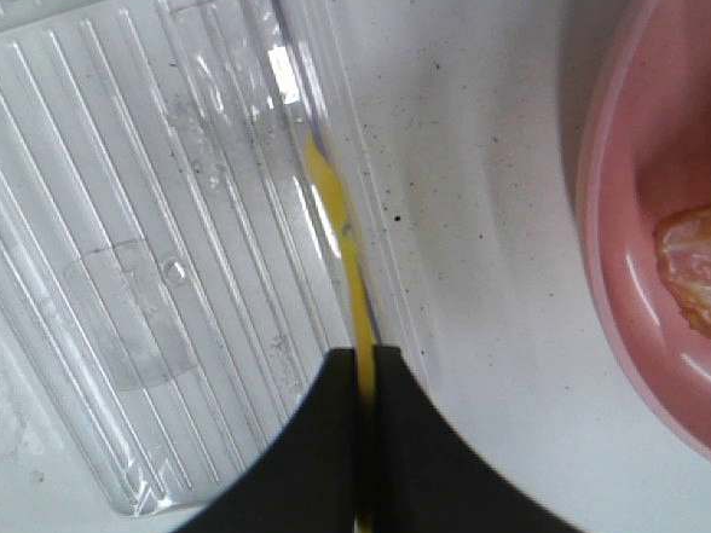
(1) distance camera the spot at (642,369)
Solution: about 17.3 centimeters
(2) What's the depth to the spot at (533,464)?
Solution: about 22.2 centimeters
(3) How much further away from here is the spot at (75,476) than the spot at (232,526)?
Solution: about 16.6 centimeters
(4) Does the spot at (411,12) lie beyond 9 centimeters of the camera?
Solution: yes
